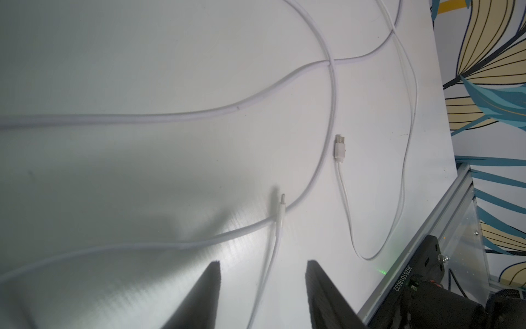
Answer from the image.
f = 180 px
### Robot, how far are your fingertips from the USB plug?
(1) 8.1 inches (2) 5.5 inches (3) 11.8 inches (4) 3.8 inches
2

